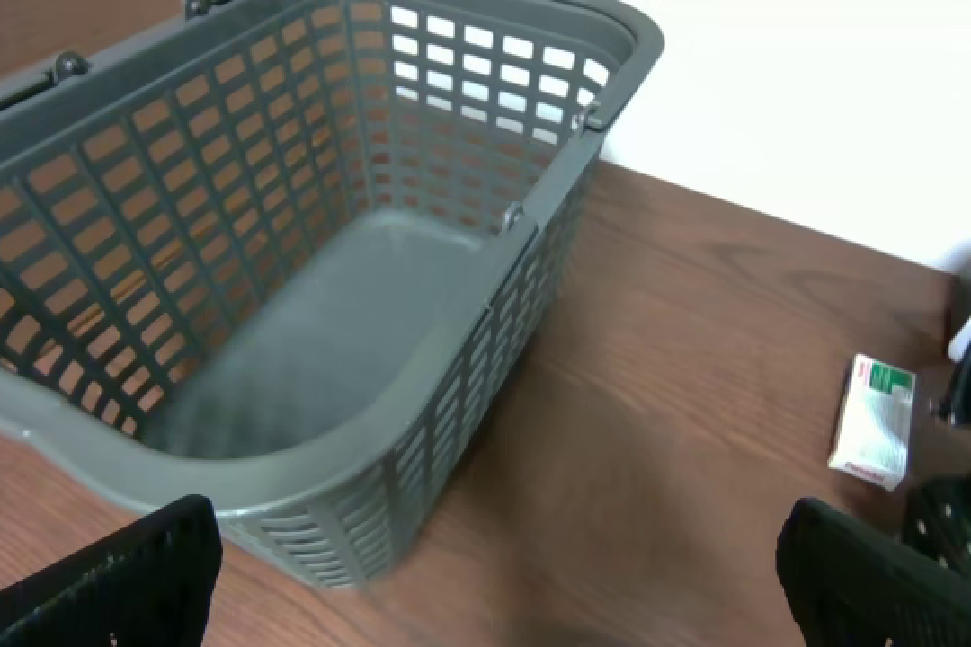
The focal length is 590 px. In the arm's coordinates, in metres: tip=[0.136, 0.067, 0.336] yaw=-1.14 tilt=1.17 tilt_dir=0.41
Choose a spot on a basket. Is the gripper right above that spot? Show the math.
Basket: at (150, 180)
Going straight down, the gripper lands: below the picture
Error right in the picture ≈ -0.225 m
Error up in the picture ≈ 0.287 m
Picture right, in the arm's axes = (cos(yaw), sin(yaw)) = (cos(-1.14), sin(-1.14)) = (0.418, -0.909)
Picture up, in the arm's axes = (-sin(yaw), cos(yaw)) = (0.909, 0.418)
Move = error right * picture right + error up * picture up = -0.225 * (0.418, -0.909) + 0.287 * (0.909, 0.418) = (0.167, 0.324) m
New position = tip + move = (0.136, 0.067) + (0.167, 0.324) = (0.303, 0.391) m
Distance to move = sqrt(0.167^2 + 0.324^2) = 0.365 m
Lined up (within 0.02 m)? 0.365 >= 0.02, so no
